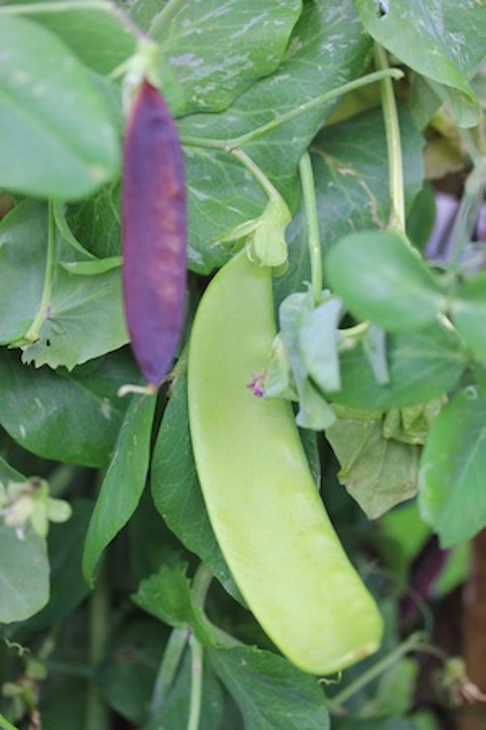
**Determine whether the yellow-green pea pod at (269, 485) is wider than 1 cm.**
Yes

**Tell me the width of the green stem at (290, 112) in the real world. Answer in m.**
0.002 m

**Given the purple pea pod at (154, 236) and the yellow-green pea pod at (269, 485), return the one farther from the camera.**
The yellow-green pea pod

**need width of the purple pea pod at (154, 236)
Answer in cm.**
1.1 cm

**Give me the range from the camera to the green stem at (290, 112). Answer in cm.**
37.3 cm

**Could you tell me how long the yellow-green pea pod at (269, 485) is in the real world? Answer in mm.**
87 mm

